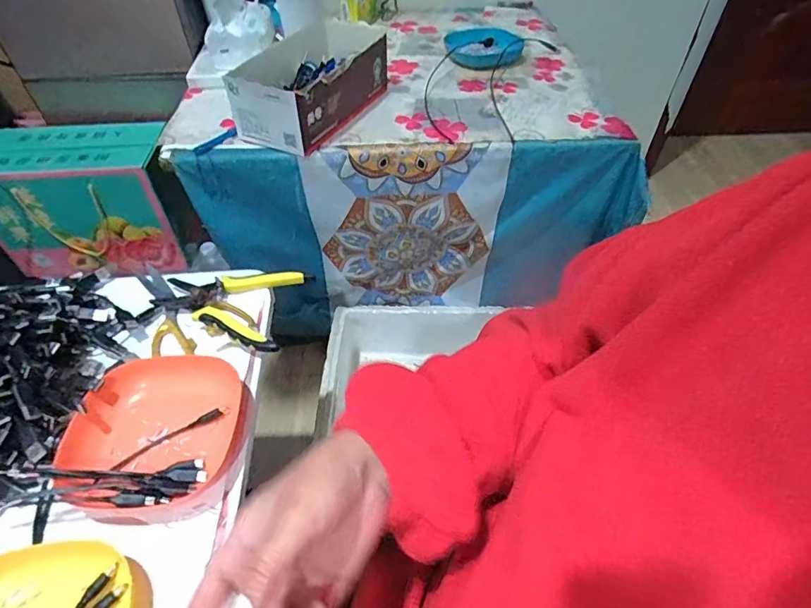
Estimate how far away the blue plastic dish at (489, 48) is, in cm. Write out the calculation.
Endpoints: (447, 52), (524, 42)
True size ≈ 15.0 cm
Size in pixels = √((524 − 447)² + (52 − 42)²) = 78 px
Focal length ≈ 480 px
Depth = focal length × true size / size in pixels = 480 × 15.0 / 78 = 92.3 cm
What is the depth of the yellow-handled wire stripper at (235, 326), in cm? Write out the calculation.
Endpoints: (155, 294), (280, 348)
True size ≈ 14.7 cm
Size in pixels = √((280 − 155)² + (348 − 294)²) = 136 px
Depth = focal length × true size / size in pixels = 480 × 14.7 / 136 = 51.9 cm
